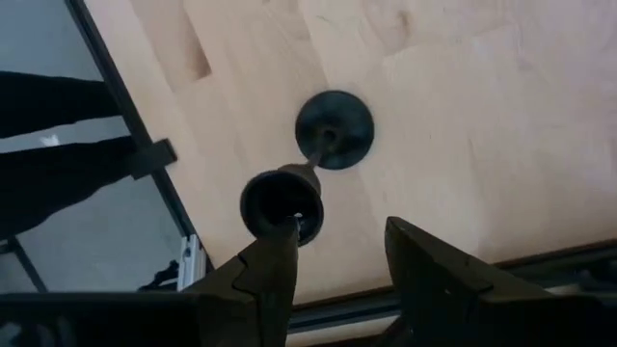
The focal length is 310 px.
With respect to the gripper tips, the lateral displacement of the black frame rail located at (172, 201) is 162 mm left.
The axial distance from the jaws to the black frame rail located at (172, 201) is 212 mm.
